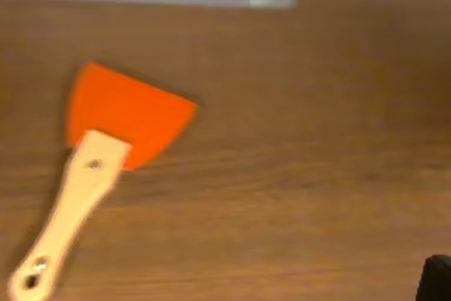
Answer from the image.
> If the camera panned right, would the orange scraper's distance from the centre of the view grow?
Yes
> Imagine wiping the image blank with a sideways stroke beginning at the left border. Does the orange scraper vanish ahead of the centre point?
Yes
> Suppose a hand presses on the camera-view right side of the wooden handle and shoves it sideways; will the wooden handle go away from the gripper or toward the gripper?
Away from the gripper
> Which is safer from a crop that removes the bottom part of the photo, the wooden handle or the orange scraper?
The orange scraper
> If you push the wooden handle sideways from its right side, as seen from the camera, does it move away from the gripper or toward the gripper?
Away from the gripper
